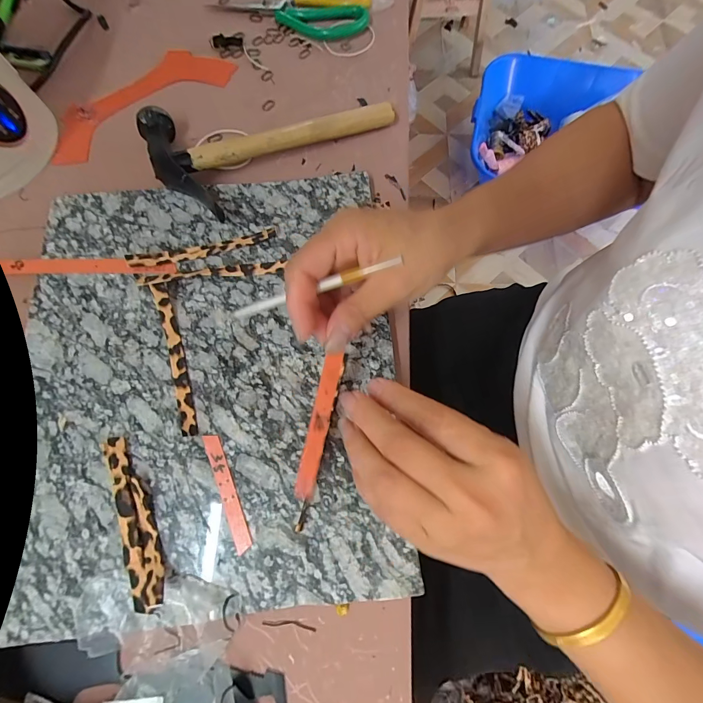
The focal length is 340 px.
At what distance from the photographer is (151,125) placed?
1.085 feet

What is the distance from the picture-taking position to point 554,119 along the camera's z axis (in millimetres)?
1127

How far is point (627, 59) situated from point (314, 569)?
192.0cm

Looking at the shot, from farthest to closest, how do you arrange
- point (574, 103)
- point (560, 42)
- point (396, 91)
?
1. point (560, 42)
2. point (574, 103)
3. point (396, 91)

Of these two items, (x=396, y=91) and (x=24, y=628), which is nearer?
(x=24, y=628)

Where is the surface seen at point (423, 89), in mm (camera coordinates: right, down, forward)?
(265, -966, 1249)

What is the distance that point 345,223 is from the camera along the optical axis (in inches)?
7.62

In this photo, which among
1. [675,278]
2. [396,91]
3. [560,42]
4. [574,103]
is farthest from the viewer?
[560,42]

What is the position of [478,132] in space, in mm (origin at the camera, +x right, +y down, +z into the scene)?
(388, -669, 1034)

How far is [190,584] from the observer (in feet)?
0.764

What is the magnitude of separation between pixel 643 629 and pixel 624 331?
0.150 metres

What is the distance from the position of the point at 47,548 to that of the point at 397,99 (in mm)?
505

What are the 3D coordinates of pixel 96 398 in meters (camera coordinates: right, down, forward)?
(-0.202, 0.037, 0.269)

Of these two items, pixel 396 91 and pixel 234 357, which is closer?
pixel 234 357

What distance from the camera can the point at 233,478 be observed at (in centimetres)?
25.2

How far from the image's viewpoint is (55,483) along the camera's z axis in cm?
25.1

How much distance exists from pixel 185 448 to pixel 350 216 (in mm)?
206

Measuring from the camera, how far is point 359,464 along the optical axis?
0.174m

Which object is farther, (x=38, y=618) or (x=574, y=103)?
(x=574, y=103)

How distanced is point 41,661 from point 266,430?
21.6 centimetres

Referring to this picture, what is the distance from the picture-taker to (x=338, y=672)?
231mm

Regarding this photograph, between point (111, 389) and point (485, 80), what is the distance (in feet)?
4.332

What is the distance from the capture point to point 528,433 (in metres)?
0.302
